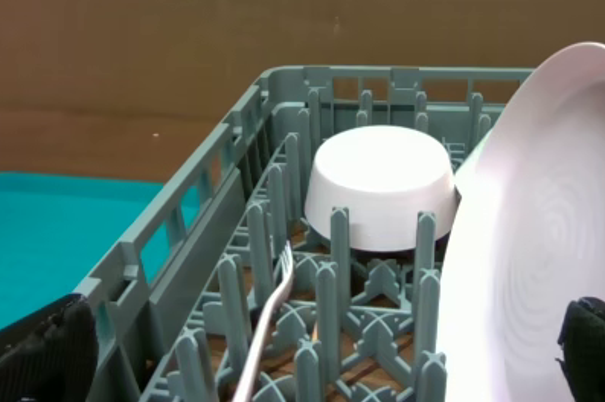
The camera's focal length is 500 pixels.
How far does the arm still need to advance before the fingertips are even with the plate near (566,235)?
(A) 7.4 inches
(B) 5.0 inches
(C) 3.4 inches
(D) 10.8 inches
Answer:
B
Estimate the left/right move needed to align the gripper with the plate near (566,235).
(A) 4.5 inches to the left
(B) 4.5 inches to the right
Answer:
B
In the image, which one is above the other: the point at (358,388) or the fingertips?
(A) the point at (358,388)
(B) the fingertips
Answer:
B
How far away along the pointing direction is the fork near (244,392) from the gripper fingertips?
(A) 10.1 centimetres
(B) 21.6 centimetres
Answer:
A
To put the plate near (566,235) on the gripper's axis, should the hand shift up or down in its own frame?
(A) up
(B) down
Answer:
B
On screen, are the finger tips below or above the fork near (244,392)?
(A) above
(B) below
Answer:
A
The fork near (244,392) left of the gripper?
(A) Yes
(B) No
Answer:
A
